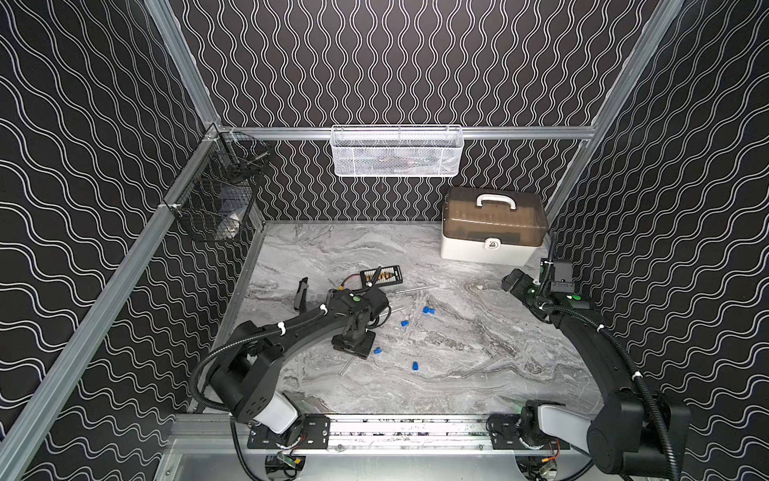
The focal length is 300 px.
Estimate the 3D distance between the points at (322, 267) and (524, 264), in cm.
73.3
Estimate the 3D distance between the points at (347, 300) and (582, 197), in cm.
91.0
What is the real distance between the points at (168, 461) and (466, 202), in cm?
107.5
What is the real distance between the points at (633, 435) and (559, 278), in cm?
31.0
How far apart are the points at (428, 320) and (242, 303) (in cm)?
62.6
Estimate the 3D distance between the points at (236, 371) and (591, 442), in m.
0.558
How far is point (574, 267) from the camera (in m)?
1.078
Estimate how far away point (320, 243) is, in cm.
116.7
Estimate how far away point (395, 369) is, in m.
0.865
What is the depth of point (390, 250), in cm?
115.4
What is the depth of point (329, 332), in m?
0.562
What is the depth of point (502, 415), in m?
0.789
